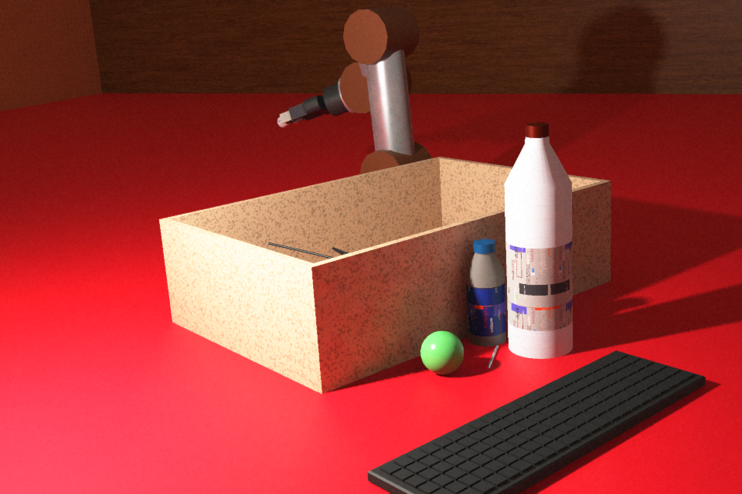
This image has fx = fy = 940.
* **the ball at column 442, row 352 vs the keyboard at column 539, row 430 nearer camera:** keyboard
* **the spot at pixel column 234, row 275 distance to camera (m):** 1.31
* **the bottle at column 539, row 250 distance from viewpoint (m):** 1.22
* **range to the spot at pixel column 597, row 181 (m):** 1.52
